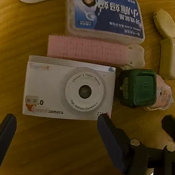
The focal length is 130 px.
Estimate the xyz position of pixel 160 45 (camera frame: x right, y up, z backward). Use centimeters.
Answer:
(12.2, 6.3, -18.6)

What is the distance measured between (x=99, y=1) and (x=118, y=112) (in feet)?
0.419

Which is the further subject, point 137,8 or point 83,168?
point 83,168

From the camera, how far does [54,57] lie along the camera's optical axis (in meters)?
0.116

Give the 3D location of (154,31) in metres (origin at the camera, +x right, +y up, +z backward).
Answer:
(0.114, 0.085, -0.184)

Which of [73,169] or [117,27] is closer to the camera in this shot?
[117,27]

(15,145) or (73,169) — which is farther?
(73,169)

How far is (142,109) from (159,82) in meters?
0.044

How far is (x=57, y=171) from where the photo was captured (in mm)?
142

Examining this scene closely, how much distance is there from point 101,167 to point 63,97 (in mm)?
119

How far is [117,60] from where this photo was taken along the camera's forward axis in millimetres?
133

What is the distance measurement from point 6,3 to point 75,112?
0.487ft

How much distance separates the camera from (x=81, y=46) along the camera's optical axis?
120mm

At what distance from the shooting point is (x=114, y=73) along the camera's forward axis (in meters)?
0.136

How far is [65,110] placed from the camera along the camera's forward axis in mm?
121

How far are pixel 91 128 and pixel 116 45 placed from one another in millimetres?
95

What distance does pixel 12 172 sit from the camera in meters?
0.124

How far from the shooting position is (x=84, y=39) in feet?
0.394

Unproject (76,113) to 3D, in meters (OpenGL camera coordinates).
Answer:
(-0.010, -0.024, -0.125)

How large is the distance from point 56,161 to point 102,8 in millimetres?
176

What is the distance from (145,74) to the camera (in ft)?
0.410
